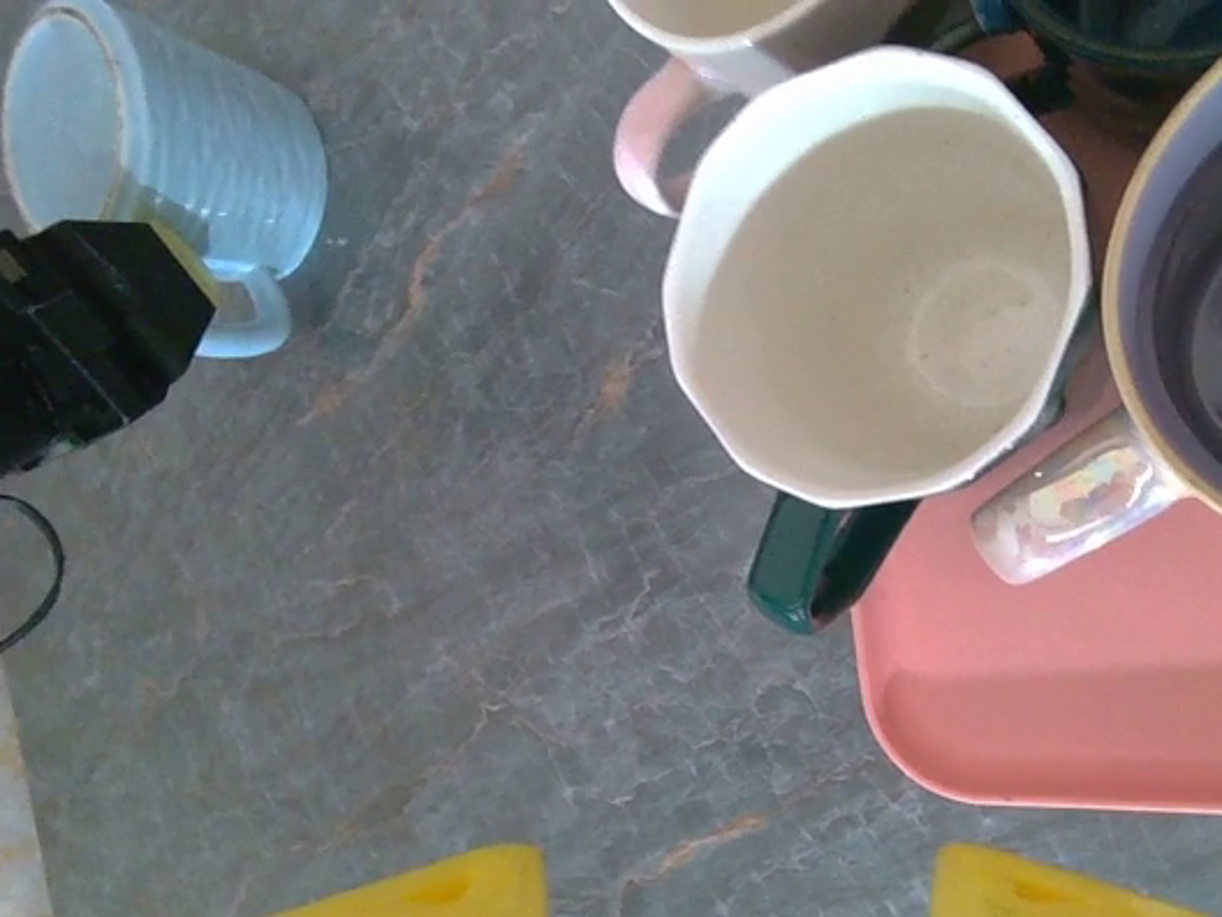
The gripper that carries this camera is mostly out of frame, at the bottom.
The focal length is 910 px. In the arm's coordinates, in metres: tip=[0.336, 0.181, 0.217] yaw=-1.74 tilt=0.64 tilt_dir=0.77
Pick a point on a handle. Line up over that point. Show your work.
Handle: at (1105, 485)
Going straight down, the gripper lands at: (1089, 615)
Offset right in the picture: about 0.019 m
Offset up in the picture: about 0.040 m
Picture right, in the arm's axes = (cos(yaw), sin(yaw)) = (cos(-1.74), sin(-1.74)) = (-0.168, -0.986)
Picture up, in the arm's axes = (-sin(yaw), cos(yaw)) = (0.986, -0.168)
Move = offset right * picture right + offset up * picture up = 0.019 * (-0.168, -0.986) + 0.040 * (0.986, -0.168) = (0.036, -0.025) m
Target = tip + move = (0.336, 0.181) + (0.036, -0.025) = (0.372, 0.156) m
Length of the move = sqrt(0.036^2 + (-0.025)^2) = 0.044 m
Already lined up (within 0.02 m)? 0.044 >= 0.02, so no
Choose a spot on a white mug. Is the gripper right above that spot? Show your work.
White mug: at (730, 47)
Going straight down, the gripper lands at: (1089, 615)
Offset right in the picture: about -0.057 m
Offset up in the picture: about 0.130 m
Picture right, in the arm's axes = (cos(yaw), sin(yaw)) = (cos(-1.74), sin(-1.74)) = (-0.168, -0.986)
Picture up, in the arm's axes = (-sin(yaw), cos(yaw)) = (0.986, -0.168)
Move = offset right * picture right + offset up * picture up = -0.057 * (-0.168, -0.986) + 0.130 * (0.986, -0.168) = (0.138, 0.034) m
Target = tip + move = (0.336, 0.181) + (0.138, 0.034) = (0.474, 0.215) m
Length of the move = sqrt(0.138^2 + 0.034^2) = 0.142 m
Lined up (within 0.02 m)? 0.142 >= 0.02, so no
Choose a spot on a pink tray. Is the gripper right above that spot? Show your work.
Pink tray: at (1186, 670)
Going straight down, the gripper lands at: (1089, 615)
Offset right in the picture: about 0.026 m
Offset up in the picture: about -0.013 m
Picture right, in the arm's axes = (cos(yaw), sin(yaw)) = (cos(-1.74), sin(-1.74)) = (-0.168, -0.986)
Picture up, in the arm's axes = (-sin(yaw), cos(yaw)) = (0.986, -0.168)
Move = offset right * picture right + offset up * picture up = 0.026 * (-0.168, -0.986) + (-0.013) * (0.986, -0.168) = (-0.017, -0.023) m
Target = tip + move = (0.336, 0.181) + (-0.017, -0.023) = (0.319, 0.158) m
Length of the move = sqrt((-0.017)^2 + (-0.023)^2) = 0.029 m
Lined up (within 0.02 m)? 0.029 >= 0.02, so no
